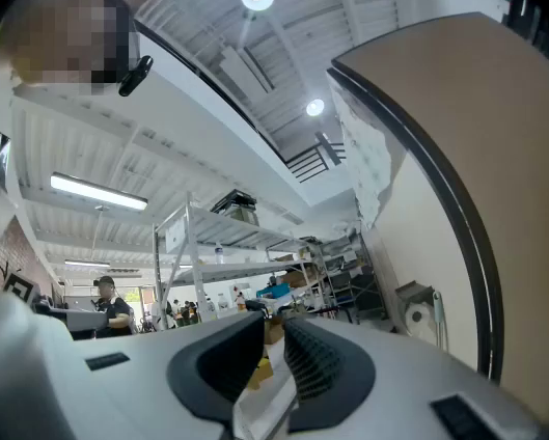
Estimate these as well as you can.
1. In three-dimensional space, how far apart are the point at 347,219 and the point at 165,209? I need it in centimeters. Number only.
393.1
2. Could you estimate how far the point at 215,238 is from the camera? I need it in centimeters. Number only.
171.9
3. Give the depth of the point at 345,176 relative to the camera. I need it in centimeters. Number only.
309.4
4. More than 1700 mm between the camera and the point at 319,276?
Yes
